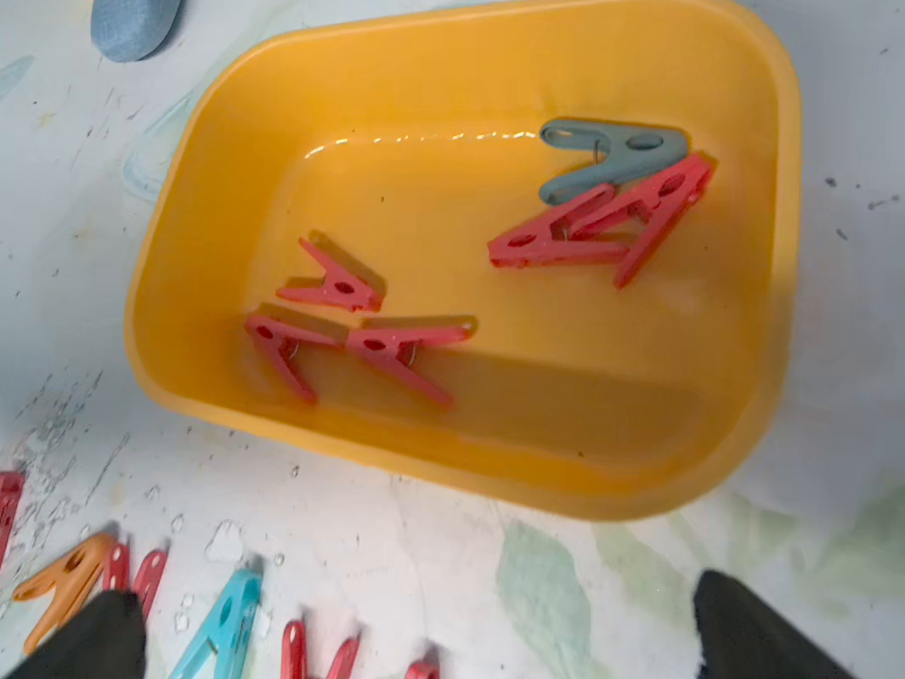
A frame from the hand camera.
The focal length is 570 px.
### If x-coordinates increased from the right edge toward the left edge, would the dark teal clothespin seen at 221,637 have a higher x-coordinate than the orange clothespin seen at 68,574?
No.

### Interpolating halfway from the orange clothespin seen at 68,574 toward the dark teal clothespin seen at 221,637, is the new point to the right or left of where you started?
Right.

